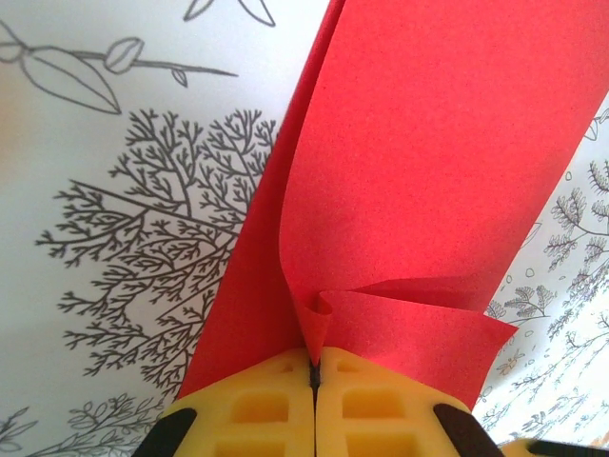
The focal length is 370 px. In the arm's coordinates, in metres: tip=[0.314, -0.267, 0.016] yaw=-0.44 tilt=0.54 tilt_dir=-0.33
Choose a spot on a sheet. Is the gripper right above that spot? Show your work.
Sheet: at (429, 171)
Spot straight below the gripper: (311, 360)
Gap right in the image ≈ 0.032 m
Gap up in the image ≈ 0.046 m
Image right, in the arm's axes = (cos(yaw), sin(yaw)) = (cos(-0.44), sin(-0.44)) = (0.905, -0.426)
Image up, in the arm's axes = (-sin(yaw), cos(yaw)) = (0.426, 0.905)
Move = gap right × image right + gap up × image up = 0.032 × (0.905, -0.426) + 0.046 × (0.426, 0.905) = (0.049, 0.028) m
Target = tip + move = (0.314, -0.267) + (0.049, 0.028) = (0.363, -0.239) m
Distance to move = √(0.049² + 0.028²) = 0.056 m
Lined up (within 0.02 m)? 0.056 ≥ 0.02, so no
